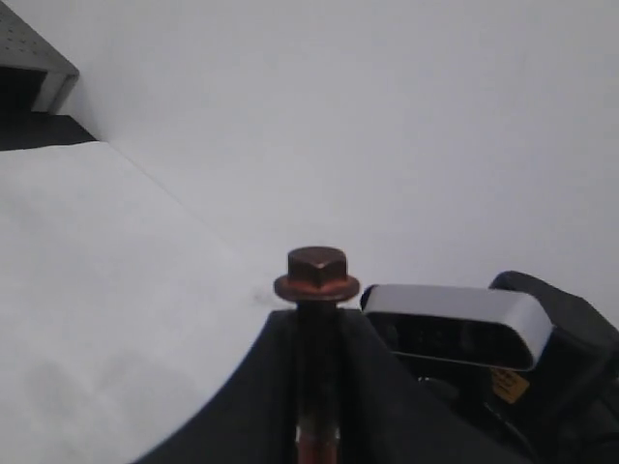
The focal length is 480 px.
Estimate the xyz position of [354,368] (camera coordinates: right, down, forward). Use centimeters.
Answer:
(0.8, 2.9, 8.7)

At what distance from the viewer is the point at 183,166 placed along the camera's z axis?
67.5 centimetres

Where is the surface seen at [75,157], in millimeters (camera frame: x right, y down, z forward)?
(-321, -74, 659)

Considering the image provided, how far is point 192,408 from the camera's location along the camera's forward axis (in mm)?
461

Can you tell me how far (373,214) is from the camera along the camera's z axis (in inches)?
23.83

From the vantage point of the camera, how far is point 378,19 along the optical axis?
54.8 cm

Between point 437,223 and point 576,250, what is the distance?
15.3cm

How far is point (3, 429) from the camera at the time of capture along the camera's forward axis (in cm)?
33.9

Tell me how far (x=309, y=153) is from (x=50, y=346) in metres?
0.35

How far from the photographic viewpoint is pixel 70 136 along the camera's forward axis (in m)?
0.69

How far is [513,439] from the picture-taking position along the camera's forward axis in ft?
0.65

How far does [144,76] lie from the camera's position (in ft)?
2.17

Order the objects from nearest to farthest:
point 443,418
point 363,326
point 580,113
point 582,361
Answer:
point 443,418 → point 363,326 → point 582,361 → point 580,113

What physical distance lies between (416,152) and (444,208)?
76 millimetres

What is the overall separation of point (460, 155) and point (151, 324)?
39.3 centimetres

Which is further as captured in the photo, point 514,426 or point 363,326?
point 514,426

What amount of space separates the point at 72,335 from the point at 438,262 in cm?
40.8

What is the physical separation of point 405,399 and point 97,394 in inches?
15.93

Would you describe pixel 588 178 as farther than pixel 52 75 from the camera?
No

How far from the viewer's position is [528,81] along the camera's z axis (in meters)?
0.52

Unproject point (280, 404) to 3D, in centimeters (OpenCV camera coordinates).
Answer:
(-0.5, 3.1, 7.8)

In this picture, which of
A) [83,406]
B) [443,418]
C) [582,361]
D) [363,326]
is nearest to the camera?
[443,418]

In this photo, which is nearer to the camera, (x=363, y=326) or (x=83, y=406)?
(x=363, y=326)
